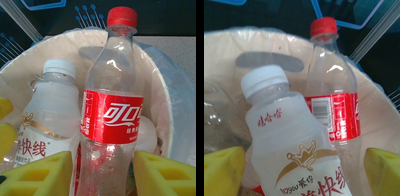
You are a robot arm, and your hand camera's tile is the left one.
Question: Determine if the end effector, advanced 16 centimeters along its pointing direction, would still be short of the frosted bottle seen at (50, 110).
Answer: no

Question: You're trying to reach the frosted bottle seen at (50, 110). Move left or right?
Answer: left

